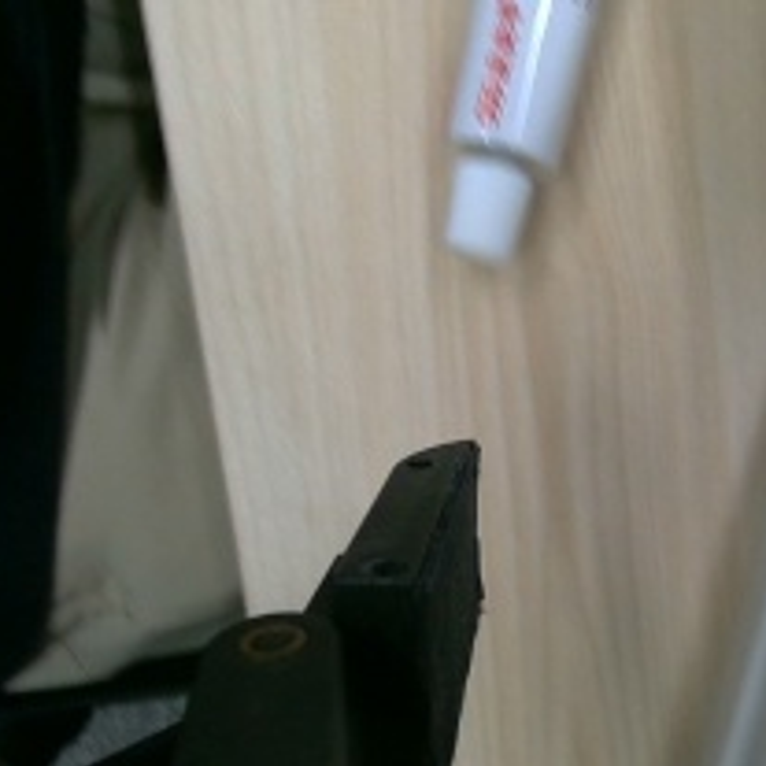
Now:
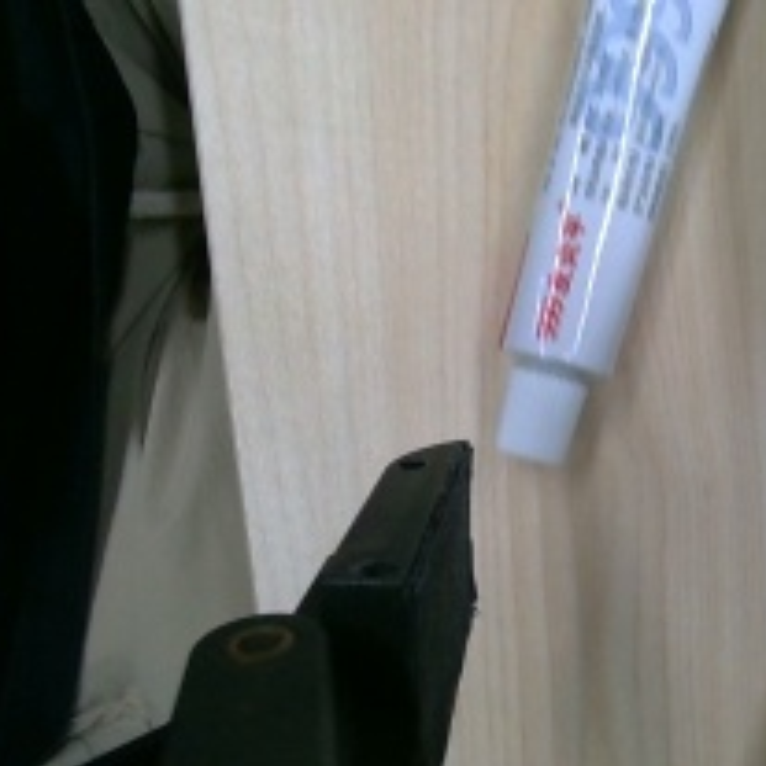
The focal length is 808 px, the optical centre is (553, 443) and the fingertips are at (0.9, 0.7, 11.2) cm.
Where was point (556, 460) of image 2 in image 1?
[507, 256]
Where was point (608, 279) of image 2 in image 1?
[549, 64]
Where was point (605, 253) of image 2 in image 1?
[544, 39]
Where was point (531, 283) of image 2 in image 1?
[472, 69]
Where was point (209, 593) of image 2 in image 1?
[179, 469]
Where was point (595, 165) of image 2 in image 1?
out of view
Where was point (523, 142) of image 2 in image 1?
out of view
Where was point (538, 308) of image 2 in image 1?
[481, 96]
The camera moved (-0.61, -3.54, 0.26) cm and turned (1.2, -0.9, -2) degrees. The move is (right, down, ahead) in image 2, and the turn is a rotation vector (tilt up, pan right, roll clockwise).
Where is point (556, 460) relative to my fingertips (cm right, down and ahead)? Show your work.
In image 1: (507, 256)
Lens distortion: small
Without the rotation = (507, 256) rotated by (-1.2, 0.9, 2) degrees = (526, 273)
Disparity in y = 273 - 460 = -187 px
Pixels from centre = 273 - 443 = -170 px
Depth = (focal length · move down - pixels from centre · move ahead) / disparity = (808 · (-3.54) - (-170) · 0.26) / (-187) = (-2860.32 - (-44.2)) / (-187) = -2816.12 / (-187) = 15.1 cm
Right of the camera = (x - centre x) · depth / focal length = (556 - 553) · 15.1 / 808 = 0.1 cm
Down from the camera = (y - centre y) · depth / focal length = (460 - 443) · 15.1 / 808 = 0.3 cm
From the fingertips = (right, down, depth) - fingertips = (0.1, 0.3, 15.1) - (0.9, 0.7, 11.2) = (-0.8, -0.4, 3.9) cm
If I closed now, would that point be between the fingertips? no
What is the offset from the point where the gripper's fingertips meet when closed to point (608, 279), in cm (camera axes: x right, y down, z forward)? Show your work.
In image 1: (549, 64)
Lens distortion: small
Without the rotation = (549, 64) rotated by (-1.2, 0.9, 2) degrees = (574, 85)
Disparity in y = 85 - 279 = -194 px
Pixels from centre = 85 - 443 = -358 px
Depth = (focal length · move down - pixels from centre · move ahead) / disparity = (808 · (-3.54) - (-358) · 0.26) / (-194) = (-2860.32 - (-93.08)) / (-194) = -2767.24 / (-194) = 14.3 cm
Right of the camera = (x - centre x) · depth / focal length = (608 - 553) · 14.3 / 808 = 1.0 cm
Down from the camera = (y - centre y) · depth / focal length = (279 - 443) · 14.3 / 808 = -2.9 cm
From the fingertips = (right, down, depth) - fingertips = (1.0, -2.9, 14.3) - (0.9, 0.7, 11.2) = (0.1, -3.6, 3.1) cm
If I closed now, would that point be between the fingertips? no
